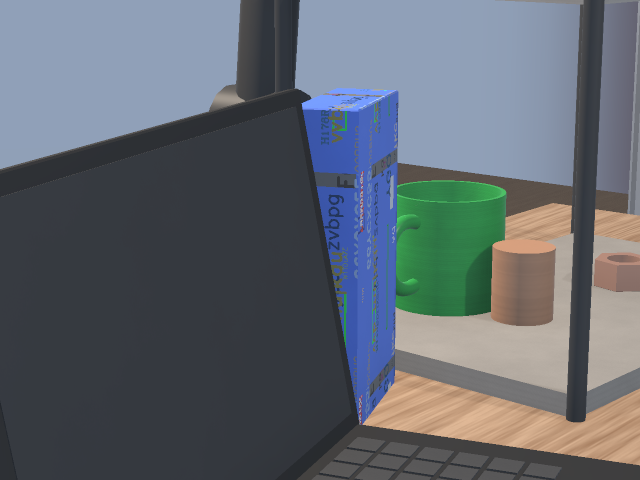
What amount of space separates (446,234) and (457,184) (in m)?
0.081

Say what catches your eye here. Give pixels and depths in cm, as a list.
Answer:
- nut (617, 272): 103.9 cm

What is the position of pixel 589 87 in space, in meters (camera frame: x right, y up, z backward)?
(0.148, 0.083, -0.771)

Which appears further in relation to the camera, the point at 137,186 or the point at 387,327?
the point at 387,327

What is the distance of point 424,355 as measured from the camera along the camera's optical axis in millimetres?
892

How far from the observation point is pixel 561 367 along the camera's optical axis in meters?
0.869

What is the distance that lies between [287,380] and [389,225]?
170mm

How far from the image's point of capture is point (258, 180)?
696 millimetres

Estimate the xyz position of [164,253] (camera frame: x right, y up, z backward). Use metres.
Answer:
(-0.067, -0.006, -0.606)

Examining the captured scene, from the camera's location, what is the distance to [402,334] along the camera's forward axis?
36.88 inches

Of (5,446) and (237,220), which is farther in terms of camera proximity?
(237,220)

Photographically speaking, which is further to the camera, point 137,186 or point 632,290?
point 632,290

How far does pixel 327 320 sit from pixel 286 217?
6.7 cm

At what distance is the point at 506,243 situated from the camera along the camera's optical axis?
97.3 cm

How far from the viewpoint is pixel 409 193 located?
102.9 centimetres

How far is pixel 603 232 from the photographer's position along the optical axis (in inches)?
51.20

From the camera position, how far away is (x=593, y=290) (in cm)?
104.6

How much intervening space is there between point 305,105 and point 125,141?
0.663 ft
